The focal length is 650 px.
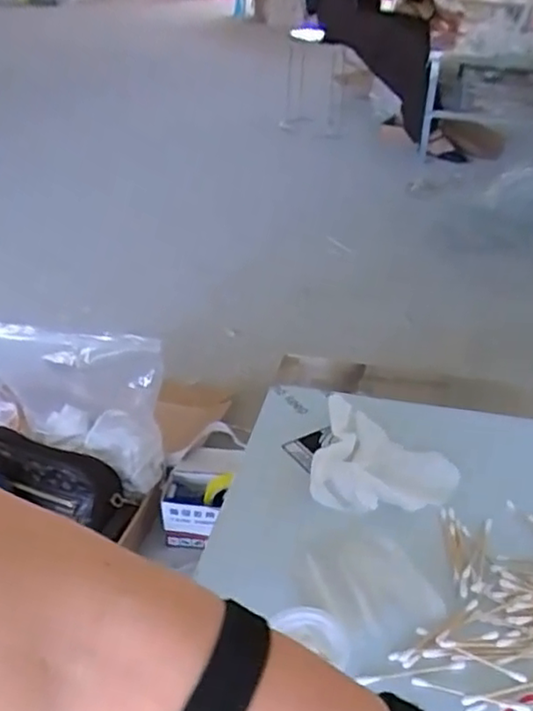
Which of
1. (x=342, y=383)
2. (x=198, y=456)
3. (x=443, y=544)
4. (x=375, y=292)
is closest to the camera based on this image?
(x=443, y=544)

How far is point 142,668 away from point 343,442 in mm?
343

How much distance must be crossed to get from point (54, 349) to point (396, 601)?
2.234 ft

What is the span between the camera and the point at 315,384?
67.3 centimetres

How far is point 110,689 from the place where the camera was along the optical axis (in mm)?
208

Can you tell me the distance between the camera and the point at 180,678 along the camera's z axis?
0.215m

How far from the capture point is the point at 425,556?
0.457 meters

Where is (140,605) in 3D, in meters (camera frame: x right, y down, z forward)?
(-0.043, 0.086, 0.220)

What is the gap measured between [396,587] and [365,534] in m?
0.053

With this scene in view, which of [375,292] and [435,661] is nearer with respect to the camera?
[435,661]

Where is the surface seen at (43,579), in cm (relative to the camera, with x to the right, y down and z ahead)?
(-7.1, 7.2, 20.6)

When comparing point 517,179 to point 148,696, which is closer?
point 148,696

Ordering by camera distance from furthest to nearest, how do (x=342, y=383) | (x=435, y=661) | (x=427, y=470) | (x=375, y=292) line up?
1. (x=375, y=292)
2. (x=342, y=383)
3. (x=427, y=470)
4. (x=435, y=661)

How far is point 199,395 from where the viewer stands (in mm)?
1403

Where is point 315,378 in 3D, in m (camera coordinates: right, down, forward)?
(0.052, 0.026, 0.685)

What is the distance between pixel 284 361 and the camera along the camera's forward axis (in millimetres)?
719

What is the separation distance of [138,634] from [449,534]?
32.5cm

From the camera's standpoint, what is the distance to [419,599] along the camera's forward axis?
0.429 m

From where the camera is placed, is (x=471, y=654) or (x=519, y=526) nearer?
(x=471, y=654)

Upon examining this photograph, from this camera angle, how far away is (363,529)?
48.2cm

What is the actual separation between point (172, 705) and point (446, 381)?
51.5 centimetres

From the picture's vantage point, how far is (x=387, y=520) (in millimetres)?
489

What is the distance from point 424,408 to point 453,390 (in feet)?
0.151
